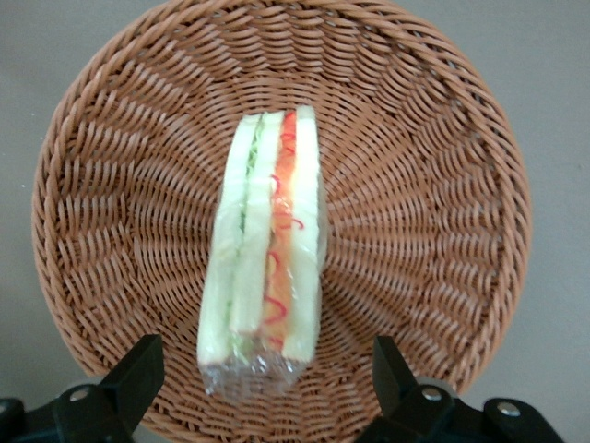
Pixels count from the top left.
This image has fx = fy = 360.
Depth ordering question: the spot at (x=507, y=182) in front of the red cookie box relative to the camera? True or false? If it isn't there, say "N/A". N/A
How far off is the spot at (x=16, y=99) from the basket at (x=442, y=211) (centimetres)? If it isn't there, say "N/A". About 31.0 cm
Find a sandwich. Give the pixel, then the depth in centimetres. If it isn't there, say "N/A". (x=266, y=231), 16.3 cm
